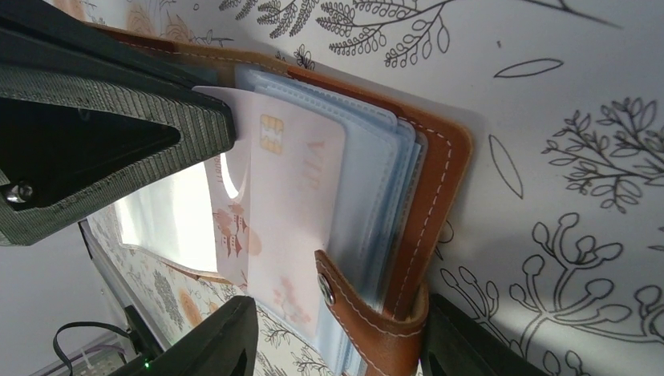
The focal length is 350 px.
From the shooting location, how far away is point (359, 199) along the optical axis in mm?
90

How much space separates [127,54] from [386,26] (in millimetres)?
77

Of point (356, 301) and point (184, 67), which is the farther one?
point (184, 67)

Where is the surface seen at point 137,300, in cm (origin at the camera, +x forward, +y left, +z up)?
(43.5, 24.7, -14.3)

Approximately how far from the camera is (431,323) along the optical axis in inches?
3.39

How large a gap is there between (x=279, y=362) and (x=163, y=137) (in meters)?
0.133

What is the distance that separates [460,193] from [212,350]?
0.062m

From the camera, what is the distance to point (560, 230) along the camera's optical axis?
6.6 cm

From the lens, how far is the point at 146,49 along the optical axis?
11.7 cm

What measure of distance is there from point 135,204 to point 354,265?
0.113m

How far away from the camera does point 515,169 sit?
0.068m

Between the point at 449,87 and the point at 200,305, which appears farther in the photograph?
the point at 200,305

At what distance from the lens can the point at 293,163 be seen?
0.338 ft

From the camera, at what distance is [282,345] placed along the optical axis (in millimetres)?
173

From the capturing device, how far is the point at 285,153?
0.341ft

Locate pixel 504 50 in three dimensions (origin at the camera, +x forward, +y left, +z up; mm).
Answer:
(63, -32, 25)

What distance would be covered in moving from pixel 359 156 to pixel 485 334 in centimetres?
4.8

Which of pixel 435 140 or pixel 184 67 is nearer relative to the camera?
pixel 435 140

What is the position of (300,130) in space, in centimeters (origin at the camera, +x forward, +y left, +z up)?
(9.8, 0.9, 1.6)

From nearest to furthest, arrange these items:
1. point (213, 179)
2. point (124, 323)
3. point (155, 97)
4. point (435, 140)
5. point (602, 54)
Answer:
point (602, 54), point (435, 140), point (155, 97), point (213, 179), point (124, 323)

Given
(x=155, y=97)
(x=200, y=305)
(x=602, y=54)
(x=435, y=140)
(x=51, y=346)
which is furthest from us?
(x=51, y=346)

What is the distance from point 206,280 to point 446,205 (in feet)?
0.613

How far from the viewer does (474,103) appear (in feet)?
0.229
